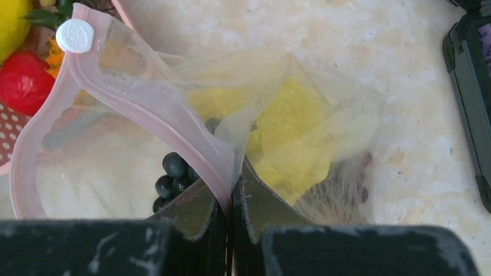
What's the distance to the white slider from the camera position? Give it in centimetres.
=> ~14.8cm
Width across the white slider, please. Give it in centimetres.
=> ~1.8cm
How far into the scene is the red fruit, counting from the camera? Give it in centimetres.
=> ~37.5cm
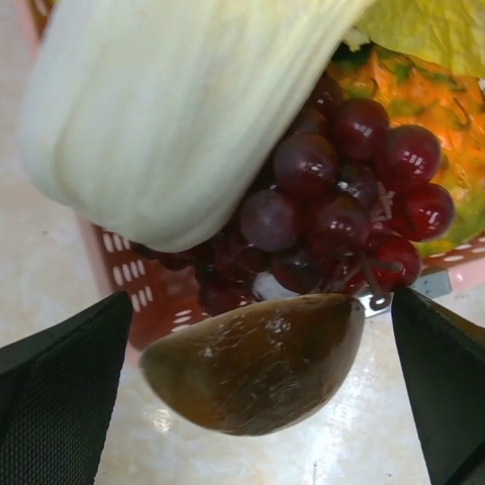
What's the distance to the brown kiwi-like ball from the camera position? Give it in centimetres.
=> ~12.4cm
